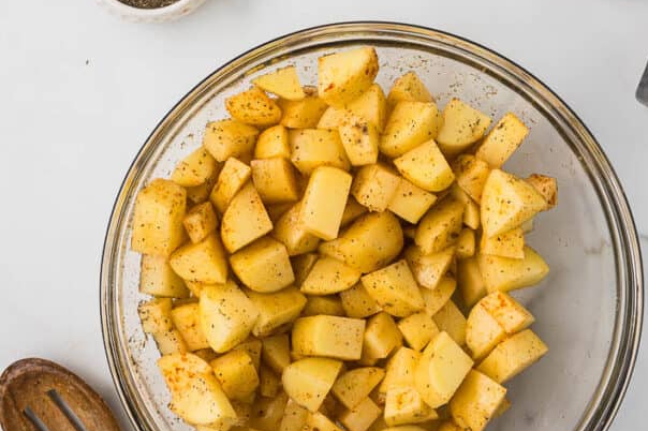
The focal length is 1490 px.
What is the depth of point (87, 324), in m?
0.722
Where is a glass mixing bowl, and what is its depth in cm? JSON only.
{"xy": [536, 397], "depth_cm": 68.4}
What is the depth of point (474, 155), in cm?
65.5
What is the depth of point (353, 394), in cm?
64.6
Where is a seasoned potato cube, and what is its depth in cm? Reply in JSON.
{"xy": [368, 241], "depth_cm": 63.7}
